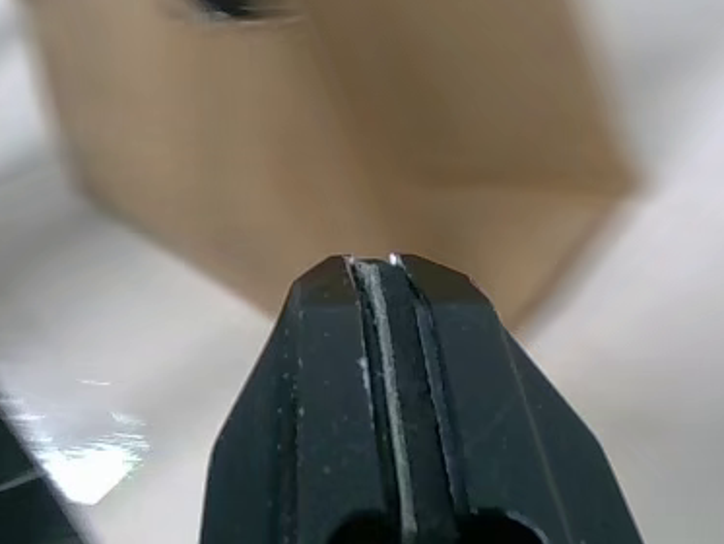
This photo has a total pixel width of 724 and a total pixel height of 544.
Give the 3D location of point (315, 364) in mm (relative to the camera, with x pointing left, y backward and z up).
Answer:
(4, -68, -8)

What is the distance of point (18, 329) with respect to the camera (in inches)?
11.23

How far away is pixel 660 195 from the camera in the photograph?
22.6 centimetres

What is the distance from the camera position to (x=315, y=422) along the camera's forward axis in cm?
6.3

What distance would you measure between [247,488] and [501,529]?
0.064 feet

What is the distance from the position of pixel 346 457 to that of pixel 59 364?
234 millimetres

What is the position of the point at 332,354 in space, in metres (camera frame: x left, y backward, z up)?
(0.003, -0.069, -0.007)

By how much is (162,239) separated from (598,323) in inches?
6.16

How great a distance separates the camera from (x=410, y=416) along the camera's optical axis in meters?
0.065

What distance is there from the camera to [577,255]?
0.223 metres

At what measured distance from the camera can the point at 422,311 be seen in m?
0.075

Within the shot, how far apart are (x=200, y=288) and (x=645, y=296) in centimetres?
14.4

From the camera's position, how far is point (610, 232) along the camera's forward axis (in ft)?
0.736

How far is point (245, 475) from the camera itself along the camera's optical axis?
0.204ft

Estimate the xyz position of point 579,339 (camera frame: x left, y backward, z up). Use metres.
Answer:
(-0.057, -0.210, -0.017)

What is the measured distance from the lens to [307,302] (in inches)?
2.98

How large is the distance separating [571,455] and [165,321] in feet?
0.715
